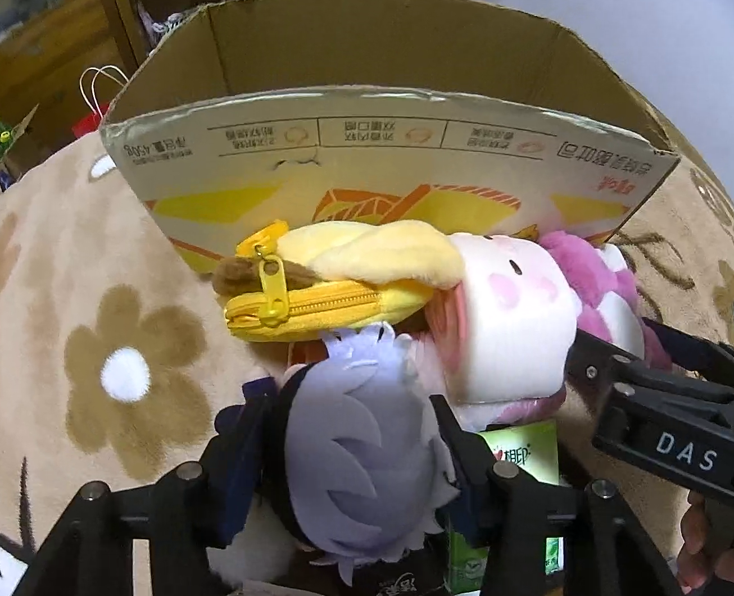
Depth-wise, which is further back, the tan flower-patterned fleece blanket @ (70, 307) or the open printed cardboard box @ (408, 161)?
the tan flower-patterned fleece blanket
Depth-wise, which is further back, the grey spiky-haired plush doll @ (368, 453) or the surface at (361, 71)?
the surface at (361, 71)
Depth-wise, which is further back, the surface at (540, 262) or the surface at (202, 248)?
the surface at (202, 248)
Depth-wise, which is further back, the surface at (492, 217) or the yellow zippered plush pouch @ (330, 289)?
the surface at (492, 217)
Depth-wise, which is further back, the surface at (602, 203) or the surface at (372, 568)?
the surface at (602, 203)
Depth reading at the surface at (152, 94)?
4.5 inches
